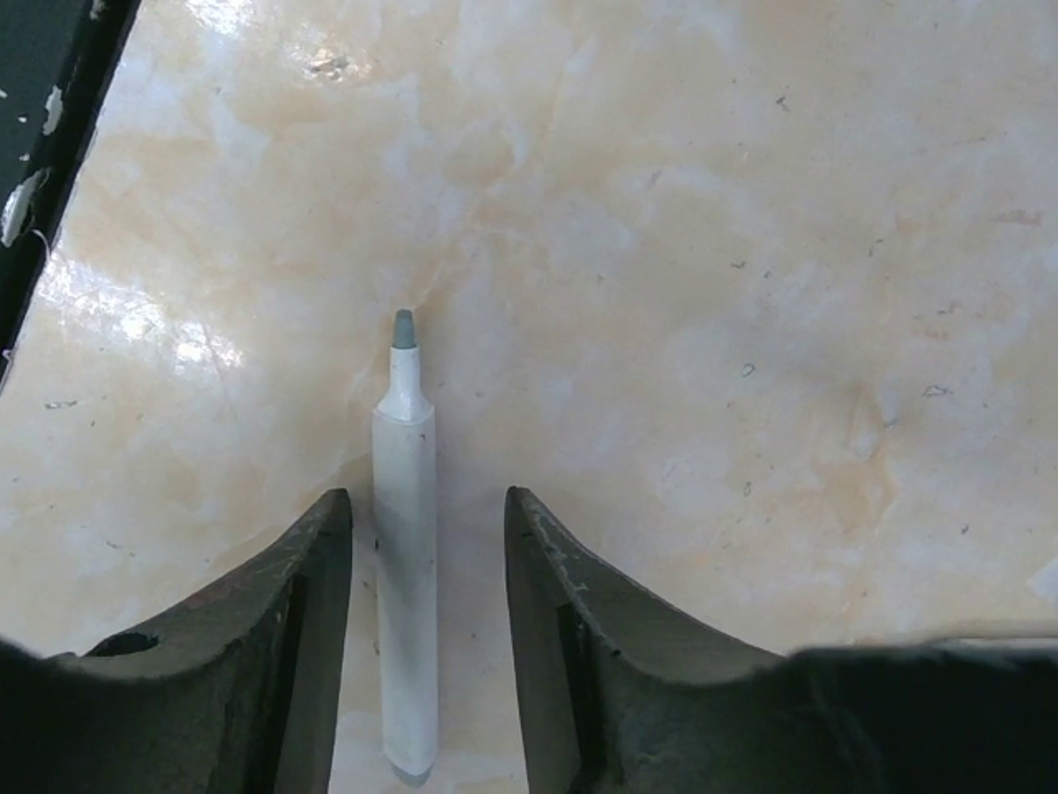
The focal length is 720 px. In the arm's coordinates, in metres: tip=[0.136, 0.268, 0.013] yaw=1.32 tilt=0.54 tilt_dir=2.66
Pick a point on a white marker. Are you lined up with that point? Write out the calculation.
White marker: at (402, 425)
Going straight down, the gripper lands at: (429, 500)
Gap right in the image ~ -0.005 m
Gap up in the image ~ 0.017 m
Image right, in the arm's axes = (cos(yaw), sin(yaw)) = (cos(1.32), sin(1.32)) = (0.248, 0.969)
Image up, in the arm's axes = (-sin(yaw), cos(yaw)) = (-0.969, 0.248)
Move = gap right * image right + gap up * image up = -0.005 * (0.248, 0.969) + 0.017 * (-0.969, 0.248) = (-0.018, -0.001) m
Target = tip + move = (0.136, 0.268) + (-0.018, -0.001) = (0.118, 0.267) m
Distance to move = sqrt((-0.018)**2 + (-0.001)**2) = 0.018 m
Lined up (within 0.02 m)? 0.018 < 0.02, so yes
